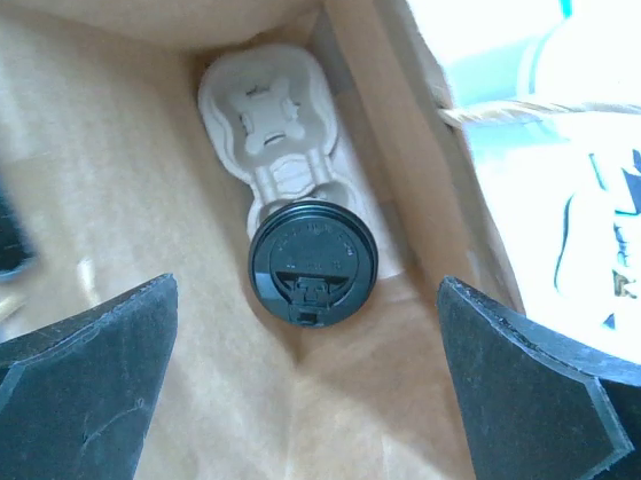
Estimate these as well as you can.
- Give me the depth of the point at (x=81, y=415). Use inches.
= 3.6
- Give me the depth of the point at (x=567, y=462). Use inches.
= 2.8
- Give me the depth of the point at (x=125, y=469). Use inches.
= 4.4
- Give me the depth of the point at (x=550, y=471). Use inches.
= 3.0
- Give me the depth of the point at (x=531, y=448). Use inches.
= 3.3
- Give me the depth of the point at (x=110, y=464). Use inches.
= 4.1
